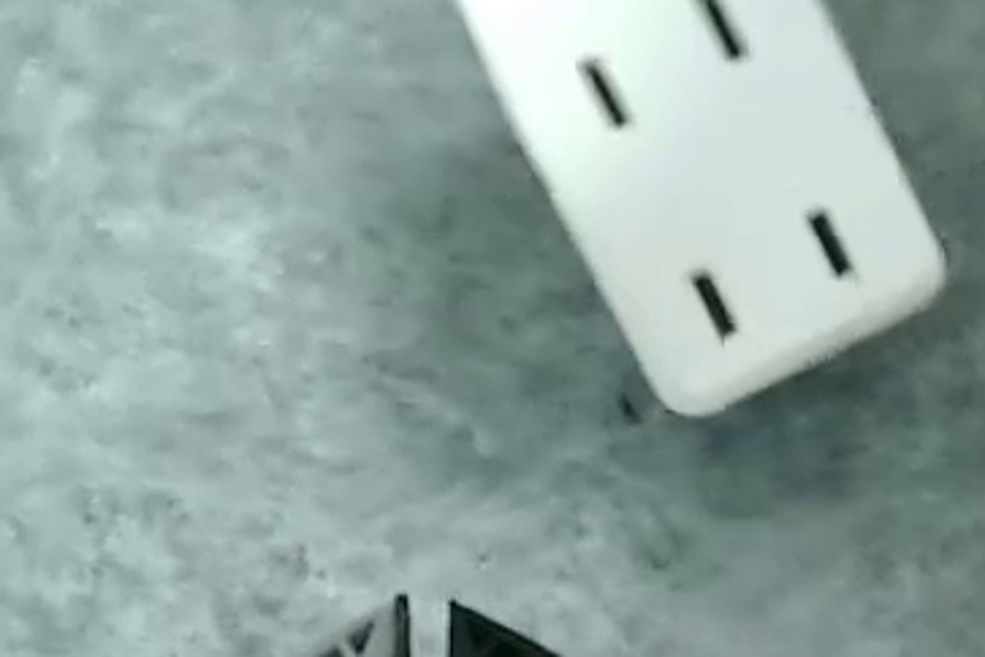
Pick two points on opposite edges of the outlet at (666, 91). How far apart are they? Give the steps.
Actual size ≈ 2.9 cm
Endpoints: (532, 159), (826, 12)
Size in pixels = √((826 − 532)² + (159 − 12)²) = 329 px
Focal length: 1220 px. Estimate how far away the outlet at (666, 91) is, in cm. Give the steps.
Distance = focal length × actual size ÷ size in pixels = 1220 × 2.9 ÷ 329 = 10.8 cm
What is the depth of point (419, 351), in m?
0.139
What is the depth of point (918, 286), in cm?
11.2
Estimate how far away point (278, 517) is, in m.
0.144
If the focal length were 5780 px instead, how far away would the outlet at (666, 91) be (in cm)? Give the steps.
Distance = focal length × actual size ÷ size in pixels = 5780 × 2.9 ÷ 329 = 50.9 cm
